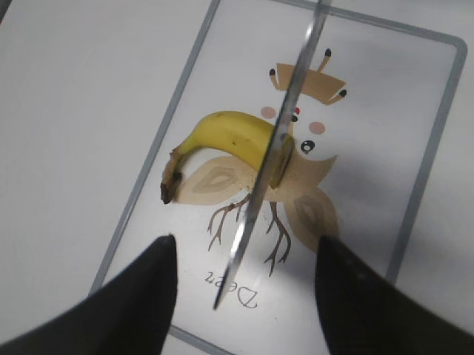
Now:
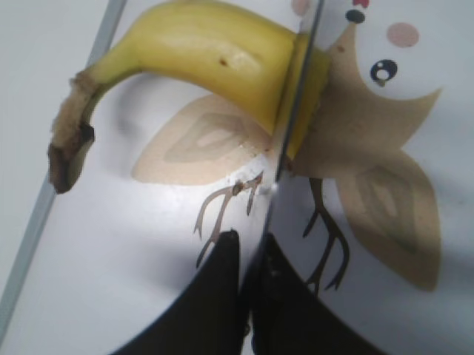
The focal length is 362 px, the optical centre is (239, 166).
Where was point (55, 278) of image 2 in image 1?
[130, 257]
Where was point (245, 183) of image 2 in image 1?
[235, 204]
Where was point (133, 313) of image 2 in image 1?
hidden
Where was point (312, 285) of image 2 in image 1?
[271, 260]
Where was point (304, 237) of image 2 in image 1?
[266, 233]
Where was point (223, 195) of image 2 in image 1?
[223, 211]
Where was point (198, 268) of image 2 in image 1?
[209, 251]
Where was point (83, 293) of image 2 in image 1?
hidden
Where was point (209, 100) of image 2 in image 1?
[219, 160]
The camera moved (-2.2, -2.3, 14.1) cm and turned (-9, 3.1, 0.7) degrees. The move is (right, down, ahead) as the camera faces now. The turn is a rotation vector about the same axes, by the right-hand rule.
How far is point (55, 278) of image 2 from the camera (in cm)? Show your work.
In image 1: (130, 257)
Lens distortion: small
Without the rotation = (130, 257) rotated by (9, -3.1, -0.7) degrees = (112, 201)
Disparity in y = 201 - 278 = -77 px
Pixels from centre = 201 - 166 = 35 px
Depth = (focal length * move down - pixels from centre * move ahead) / disparity = (362 * (-2.3) - 35 * 14.1) / (-77) = (-832.6 - 493.5) / (-77) = -1326.1 / (-77) = 17.2 cm
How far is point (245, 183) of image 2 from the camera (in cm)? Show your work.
In image 1: (235, 204)
Lens distortion: small
Without the rotation = (235, 204) rotated by (9, -3.1, -0.7) degrees = (216, 147)
Disparity in y = 147 - 183 = -36 px
Pixels from centre = 147 - 166 = -19 px
Depth = (focal length * move down - pixels from centre * move ahead) / disparity = (362 * (-2.3) - (-19) * 14.1) / (-36) = (-832.6 - (-267.9)) / (-36) = -564.7 / (-36) = 15.7 cm
